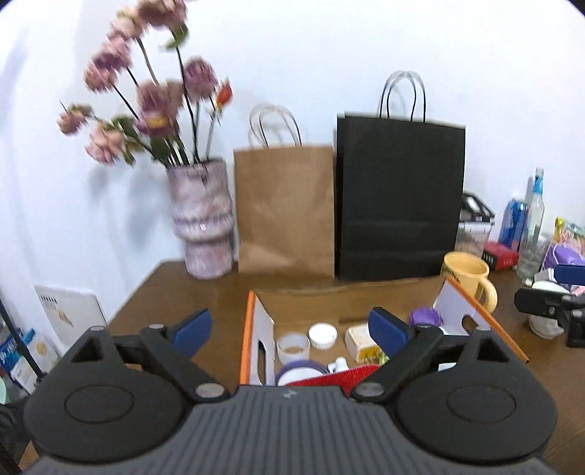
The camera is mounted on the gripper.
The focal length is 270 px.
After a 180-degree roll of the camera about its lens axis, is the white round lid at pixel (321,334) pictured to the right or left of the purple lid at pixel (421,315)? right
A snug case is made for the brown paper bag at pixel (283,185) and another for the white round lid at pixel (321,334). Which case should the gripper reach for to store the brown paper bag at pixel (283,185), the bigger box or the smaller box? the bigger box
If this photo were flipped top to bottom, would the purple lid at pixel (421,315) appear to the left or right of the white round lid at pixel (321,334)? right
Pulling the black paper bag at pixel (399,172) toward the side edge of the photo it's farthest from: right or left? left
If told to leave out the wider object, which of the white round lid at pixel (321,334) or the brown paper bag at pixel (283,185) would you keep? the white round lid
